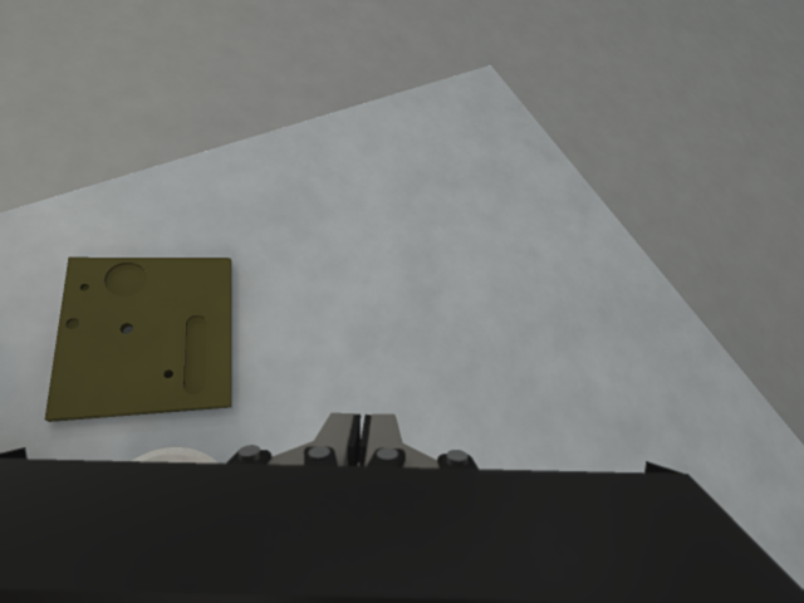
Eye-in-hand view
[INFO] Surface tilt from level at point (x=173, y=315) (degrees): 0 deg
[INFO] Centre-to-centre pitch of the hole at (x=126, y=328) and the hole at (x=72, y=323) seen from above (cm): 4.1 centimetres
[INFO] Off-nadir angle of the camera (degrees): 28 deg
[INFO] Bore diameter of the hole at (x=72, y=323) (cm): 1.0 centimetres
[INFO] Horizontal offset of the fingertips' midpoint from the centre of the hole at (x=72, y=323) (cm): 23.5 centimetres
